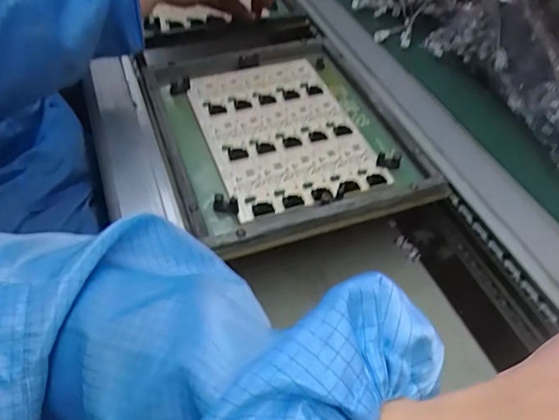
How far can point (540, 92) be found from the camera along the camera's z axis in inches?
17.19

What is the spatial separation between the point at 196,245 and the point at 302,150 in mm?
149

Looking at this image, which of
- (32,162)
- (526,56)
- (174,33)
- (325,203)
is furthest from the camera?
(32,162)

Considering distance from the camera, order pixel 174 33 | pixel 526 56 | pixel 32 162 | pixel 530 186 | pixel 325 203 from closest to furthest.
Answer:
pixel 325 203 → pixel 530 186 → pixel 526 56 → pixel 174 33 → pixel 32 162

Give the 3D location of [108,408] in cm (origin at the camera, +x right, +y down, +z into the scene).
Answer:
(-7.1, 8.3, 21.1)

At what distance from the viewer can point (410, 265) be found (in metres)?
0.480

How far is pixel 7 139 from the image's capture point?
603 mm

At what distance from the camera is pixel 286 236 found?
0.371m

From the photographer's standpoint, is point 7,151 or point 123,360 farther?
point 7,151

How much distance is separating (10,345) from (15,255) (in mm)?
60

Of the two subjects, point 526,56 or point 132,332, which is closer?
point 132,332

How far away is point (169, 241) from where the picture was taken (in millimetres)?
311

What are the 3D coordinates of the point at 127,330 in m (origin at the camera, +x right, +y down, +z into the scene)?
(-0.068, 0.054, 0.226)

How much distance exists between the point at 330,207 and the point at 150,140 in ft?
0.697

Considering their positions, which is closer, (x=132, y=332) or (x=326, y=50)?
(x=132, y=332)

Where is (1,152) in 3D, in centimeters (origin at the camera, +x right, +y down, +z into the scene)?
(-32.2, -6.7, 59.4)

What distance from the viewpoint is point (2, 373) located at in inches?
8.47

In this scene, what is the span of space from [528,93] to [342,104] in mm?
168

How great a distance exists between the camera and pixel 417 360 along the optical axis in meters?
0.195

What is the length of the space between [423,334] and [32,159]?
1.963 ft

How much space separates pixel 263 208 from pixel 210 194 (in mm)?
50

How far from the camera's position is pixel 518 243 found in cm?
35.9

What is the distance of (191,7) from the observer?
0.547 m
